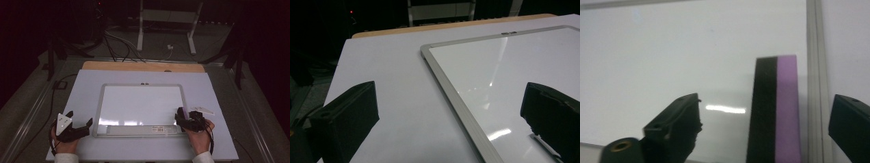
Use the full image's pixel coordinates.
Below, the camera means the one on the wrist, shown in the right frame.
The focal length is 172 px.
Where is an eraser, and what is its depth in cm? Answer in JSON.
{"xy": [776, 122], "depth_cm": 9.8}
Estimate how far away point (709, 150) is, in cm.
14.9
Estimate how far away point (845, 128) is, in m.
0.082
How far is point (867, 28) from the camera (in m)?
0.191
